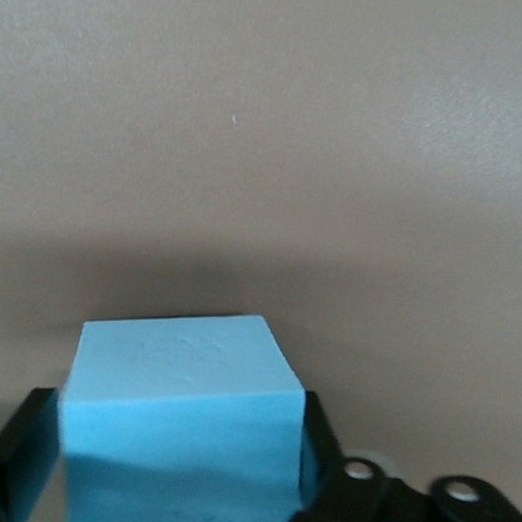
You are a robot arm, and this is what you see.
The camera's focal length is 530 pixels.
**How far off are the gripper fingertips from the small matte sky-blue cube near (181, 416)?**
3.9 cm

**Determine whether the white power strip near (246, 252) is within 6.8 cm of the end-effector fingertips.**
Can't see any white power strip

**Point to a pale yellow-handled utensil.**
Not found

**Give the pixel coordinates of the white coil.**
Not visible

